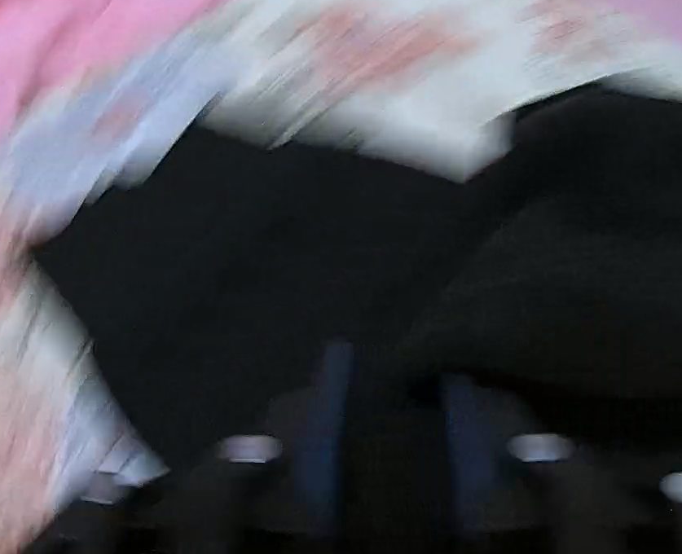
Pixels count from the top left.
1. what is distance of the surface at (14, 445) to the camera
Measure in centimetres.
15.5 centimeters.
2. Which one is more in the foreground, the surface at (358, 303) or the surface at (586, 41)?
The surface at (358, 303).
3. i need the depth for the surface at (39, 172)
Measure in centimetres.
22.1 centimeters.
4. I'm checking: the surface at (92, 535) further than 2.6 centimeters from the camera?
Yes.
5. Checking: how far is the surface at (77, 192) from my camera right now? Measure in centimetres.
21.6 centimeters.
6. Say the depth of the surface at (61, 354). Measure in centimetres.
17.5 centimeters.
